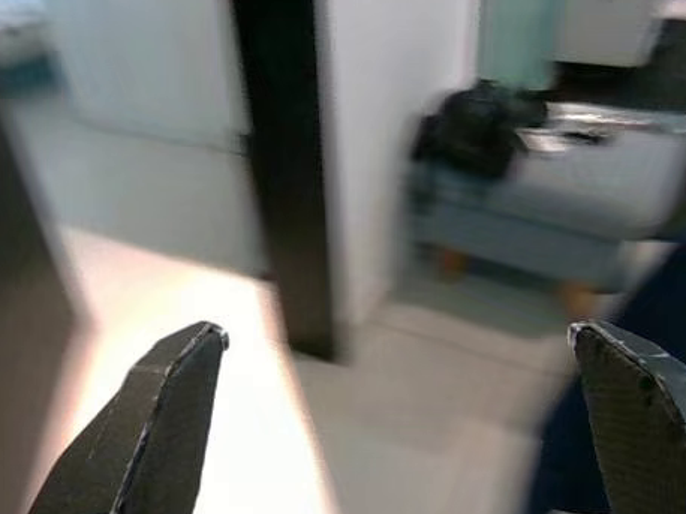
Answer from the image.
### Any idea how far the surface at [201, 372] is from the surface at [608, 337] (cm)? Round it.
~7 centimeters

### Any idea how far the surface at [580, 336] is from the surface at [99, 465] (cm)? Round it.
~8 centimeters

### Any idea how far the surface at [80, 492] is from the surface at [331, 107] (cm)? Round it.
~99 centimeters

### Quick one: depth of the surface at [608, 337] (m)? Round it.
~0.10 meters

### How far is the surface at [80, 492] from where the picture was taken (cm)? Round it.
~7 centimeters

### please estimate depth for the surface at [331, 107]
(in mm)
~1015 millimeters

